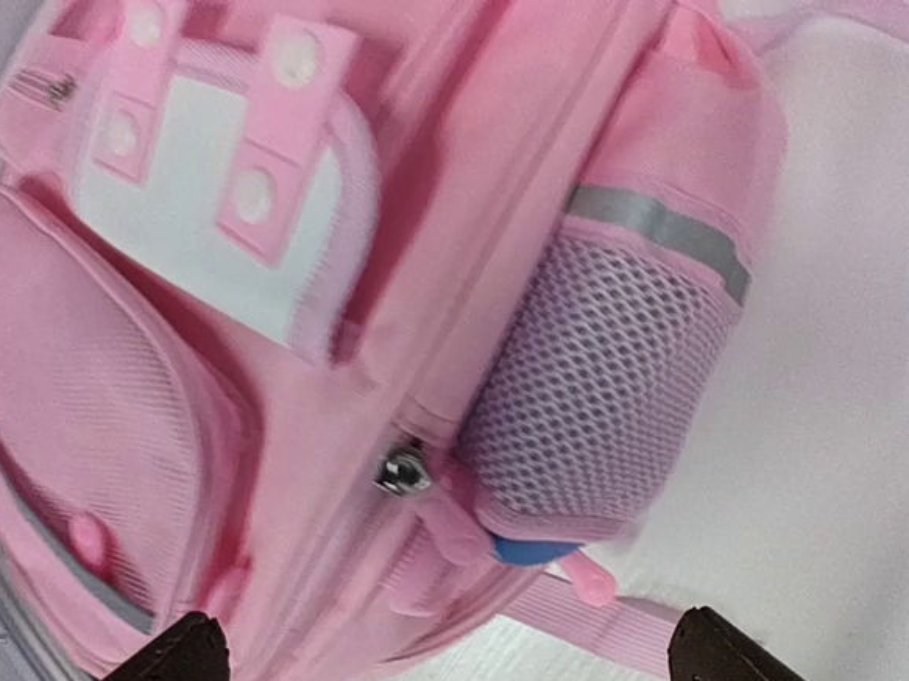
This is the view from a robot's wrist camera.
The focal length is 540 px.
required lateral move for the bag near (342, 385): Left.
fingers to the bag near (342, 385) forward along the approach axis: 49mm.
